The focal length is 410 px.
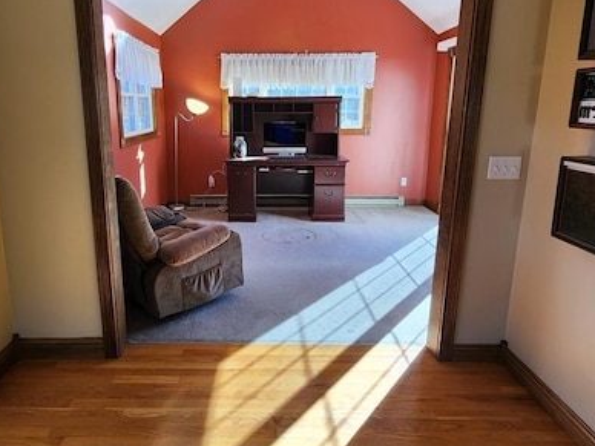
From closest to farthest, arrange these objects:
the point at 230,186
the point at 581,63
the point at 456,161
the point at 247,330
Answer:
1. the point at 581,63
2. the point at 456,161
3. the point at 247,330
4. the point at 230,186

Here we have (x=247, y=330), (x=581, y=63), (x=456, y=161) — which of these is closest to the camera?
(x=581, y=63)

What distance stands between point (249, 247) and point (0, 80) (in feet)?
8.95

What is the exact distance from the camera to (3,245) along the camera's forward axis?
6.58ft

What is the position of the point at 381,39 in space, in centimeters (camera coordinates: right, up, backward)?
(112, 256, -558)

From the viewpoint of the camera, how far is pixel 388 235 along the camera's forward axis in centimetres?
474

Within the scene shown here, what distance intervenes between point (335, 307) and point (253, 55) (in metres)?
3.86

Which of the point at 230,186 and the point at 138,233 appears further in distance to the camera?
the point at 230,186

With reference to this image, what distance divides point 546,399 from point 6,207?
2.80m

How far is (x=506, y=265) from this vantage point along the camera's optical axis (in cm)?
235

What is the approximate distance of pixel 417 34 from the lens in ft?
18.5

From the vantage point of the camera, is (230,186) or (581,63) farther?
(230,186)

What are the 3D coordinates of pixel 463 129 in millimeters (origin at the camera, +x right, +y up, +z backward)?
(802, 472, -2080)

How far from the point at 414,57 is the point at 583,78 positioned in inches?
173

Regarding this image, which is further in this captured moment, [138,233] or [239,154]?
[239,154]

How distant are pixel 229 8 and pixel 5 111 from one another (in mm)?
4203

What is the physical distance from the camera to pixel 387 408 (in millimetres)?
2049

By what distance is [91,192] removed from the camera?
198 centimetres

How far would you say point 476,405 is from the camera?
2.13 m

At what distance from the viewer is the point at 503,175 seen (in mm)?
2179

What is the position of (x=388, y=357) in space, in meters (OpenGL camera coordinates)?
(0.49, -0.75, -2.44)

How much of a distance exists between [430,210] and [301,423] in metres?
4.56

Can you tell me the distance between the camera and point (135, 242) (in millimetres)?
2506
